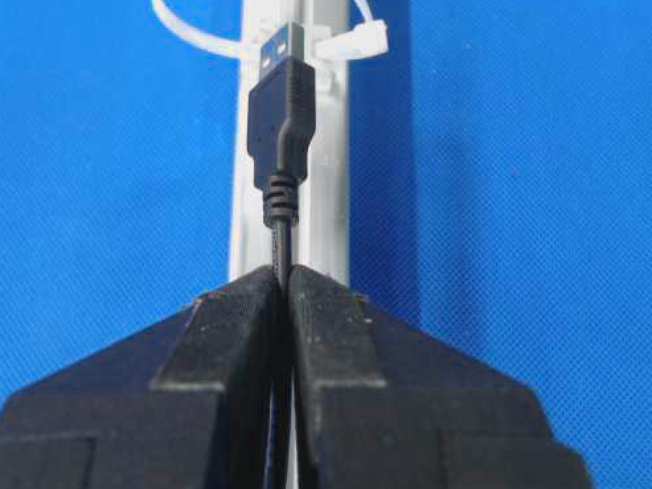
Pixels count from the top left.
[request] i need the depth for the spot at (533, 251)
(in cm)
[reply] Approximately 24.9 cm.
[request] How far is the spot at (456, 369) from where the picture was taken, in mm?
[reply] Around 90 mm.
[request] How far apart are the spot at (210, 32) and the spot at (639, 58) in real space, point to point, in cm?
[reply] It comes to 13.6 cm.
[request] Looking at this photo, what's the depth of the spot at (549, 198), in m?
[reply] The spot at (549, 198) sits about 0.257 m away.
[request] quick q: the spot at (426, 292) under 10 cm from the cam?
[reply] no
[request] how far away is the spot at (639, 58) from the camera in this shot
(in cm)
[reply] It's 28.0 cm away.
